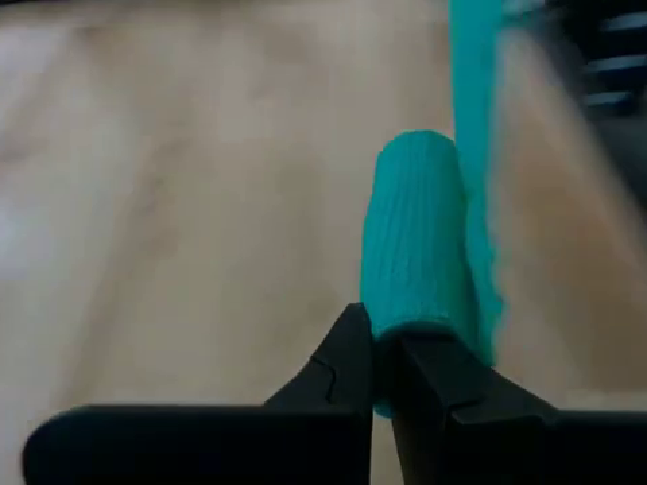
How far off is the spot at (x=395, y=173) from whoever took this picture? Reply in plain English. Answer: It's 12.3 centimetres away.
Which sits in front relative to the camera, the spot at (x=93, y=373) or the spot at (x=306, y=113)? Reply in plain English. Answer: The spot at (x=93, y=373).
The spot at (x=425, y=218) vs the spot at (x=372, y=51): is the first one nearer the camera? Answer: Yes
